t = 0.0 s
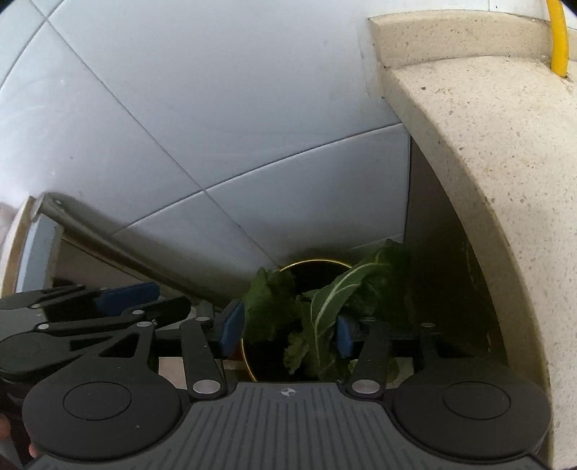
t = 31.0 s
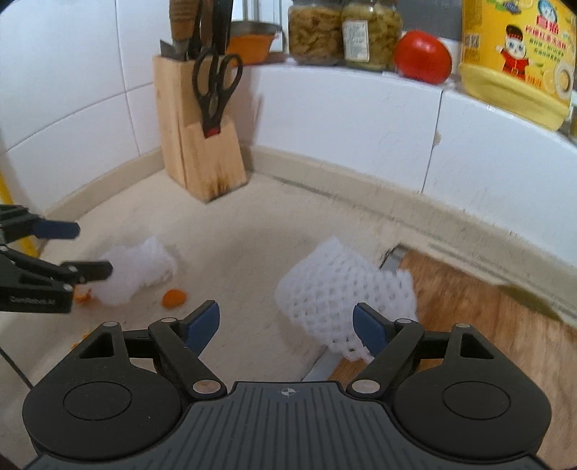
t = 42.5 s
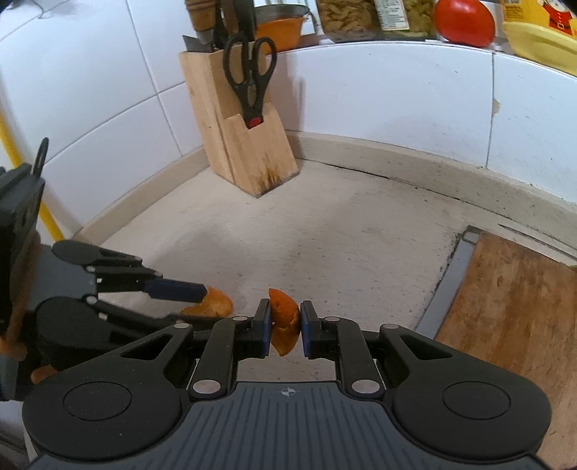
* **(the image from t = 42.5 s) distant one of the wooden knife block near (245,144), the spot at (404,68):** the wooden knife block near (245,144)
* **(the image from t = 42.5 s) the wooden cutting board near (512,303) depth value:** 13 centimeters
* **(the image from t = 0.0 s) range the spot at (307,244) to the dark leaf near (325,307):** 30 centimeters
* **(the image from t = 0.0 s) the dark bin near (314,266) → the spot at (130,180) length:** 30 centimeters
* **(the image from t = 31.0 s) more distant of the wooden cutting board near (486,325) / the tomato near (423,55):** the tomato
